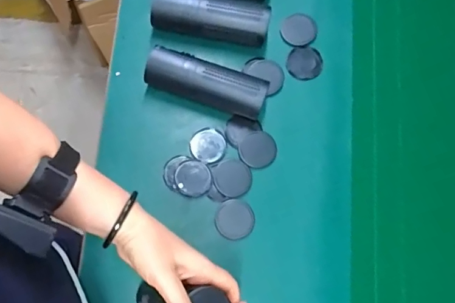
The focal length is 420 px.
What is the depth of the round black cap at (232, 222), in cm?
55.8
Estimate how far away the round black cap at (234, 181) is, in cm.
56.4
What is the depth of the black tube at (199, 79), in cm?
57.1
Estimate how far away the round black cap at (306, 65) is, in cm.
60.3
